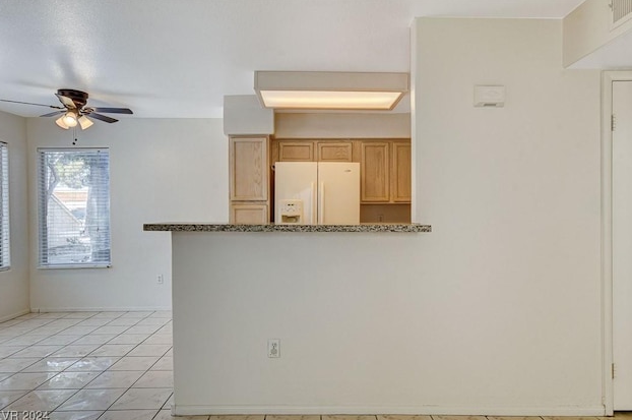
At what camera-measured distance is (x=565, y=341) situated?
225cm

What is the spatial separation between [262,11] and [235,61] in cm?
82

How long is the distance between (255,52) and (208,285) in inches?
66.0

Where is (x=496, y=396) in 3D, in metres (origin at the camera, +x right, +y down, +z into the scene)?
(1.06, 1.09, 2.26)

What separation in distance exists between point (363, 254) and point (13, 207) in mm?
4450

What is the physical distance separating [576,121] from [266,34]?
77.1 inches

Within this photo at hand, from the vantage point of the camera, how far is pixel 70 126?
3475 millimetres

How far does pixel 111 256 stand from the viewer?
4851 millimetres

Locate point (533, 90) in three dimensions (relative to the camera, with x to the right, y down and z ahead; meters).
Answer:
(1.28, -0.70, 2.26)

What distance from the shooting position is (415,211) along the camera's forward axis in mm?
2286

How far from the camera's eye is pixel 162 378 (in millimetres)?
2829

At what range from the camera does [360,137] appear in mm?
4491

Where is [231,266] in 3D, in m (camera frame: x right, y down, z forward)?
(-0.50, 0.34, 2.28)

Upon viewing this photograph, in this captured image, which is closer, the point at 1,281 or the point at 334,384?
the point at 334,384

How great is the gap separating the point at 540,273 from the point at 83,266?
493 cm

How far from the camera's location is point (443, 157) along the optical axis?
2.26m

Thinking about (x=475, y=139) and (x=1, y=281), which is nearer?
(x=475, y=139)

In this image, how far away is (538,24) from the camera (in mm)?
2258

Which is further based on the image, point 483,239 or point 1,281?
point 1,281

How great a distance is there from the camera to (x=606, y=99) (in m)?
2.25

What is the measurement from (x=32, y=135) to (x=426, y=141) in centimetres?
485
